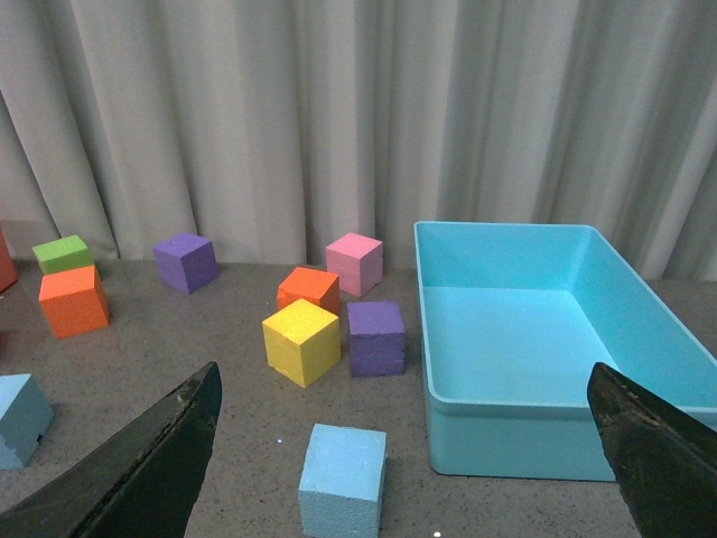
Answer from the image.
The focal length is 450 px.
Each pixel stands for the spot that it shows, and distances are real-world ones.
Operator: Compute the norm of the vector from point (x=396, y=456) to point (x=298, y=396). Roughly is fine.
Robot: 122 mm.
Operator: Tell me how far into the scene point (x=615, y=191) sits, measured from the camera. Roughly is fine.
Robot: 643 mm.
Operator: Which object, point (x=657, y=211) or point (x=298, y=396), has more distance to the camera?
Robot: Point (x=657, y=211).
